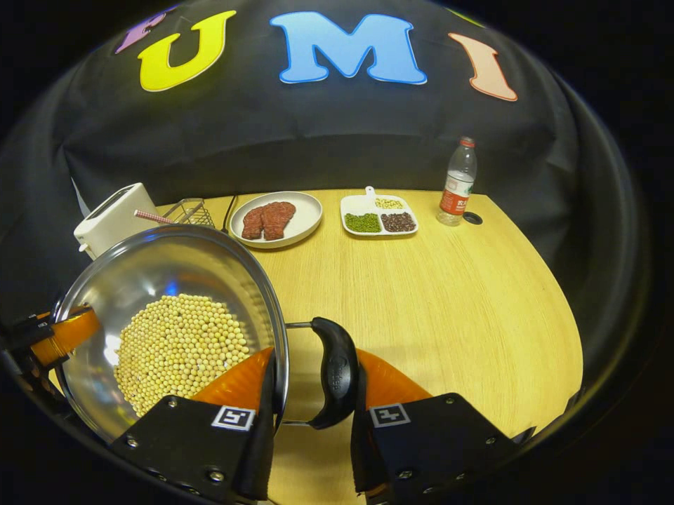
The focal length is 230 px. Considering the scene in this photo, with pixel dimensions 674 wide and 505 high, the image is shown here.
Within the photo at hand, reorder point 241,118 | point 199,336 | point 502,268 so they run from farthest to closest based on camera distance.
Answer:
point 241,118, point 502,268, point 199,336

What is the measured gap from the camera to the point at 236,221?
1.524 ft

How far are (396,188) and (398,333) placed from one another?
46.3 cm

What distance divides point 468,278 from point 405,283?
12.3cm

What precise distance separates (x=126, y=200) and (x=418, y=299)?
25.12 inches

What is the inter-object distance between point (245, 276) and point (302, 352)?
159 mm

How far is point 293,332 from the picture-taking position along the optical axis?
0.907 feet

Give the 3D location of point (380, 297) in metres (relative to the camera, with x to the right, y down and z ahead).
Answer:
(0.067, 0.076, 0.336)

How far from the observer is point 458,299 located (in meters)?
0.319

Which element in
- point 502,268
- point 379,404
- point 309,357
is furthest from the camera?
point 502,268

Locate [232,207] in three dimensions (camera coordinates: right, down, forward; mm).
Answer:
(-279, -139, 550)

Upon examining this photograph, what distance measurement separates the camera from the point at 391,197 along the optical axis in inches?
21.06

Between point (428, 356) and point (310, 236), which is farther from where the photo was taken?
point (310, 236)

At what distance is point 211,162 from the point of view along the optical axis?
51.4 centimetres

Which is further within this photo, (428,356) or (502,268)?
(502,268)

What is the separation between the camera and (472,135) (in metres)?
0.448

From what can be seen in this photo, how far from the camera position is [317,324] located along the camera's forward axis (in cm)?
12.6

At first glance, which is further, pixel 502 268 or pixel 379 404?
pixel 502 268

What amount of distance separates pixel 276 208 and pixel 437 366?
45.9cm

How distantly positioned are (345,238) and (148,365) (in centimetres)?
39.9

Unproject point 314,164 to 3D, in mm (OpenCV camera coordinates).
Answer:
(-52, -260, 545)

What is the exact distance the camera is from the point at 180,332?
161 millimetres

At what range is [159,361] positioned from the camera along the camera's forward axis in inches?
5.40
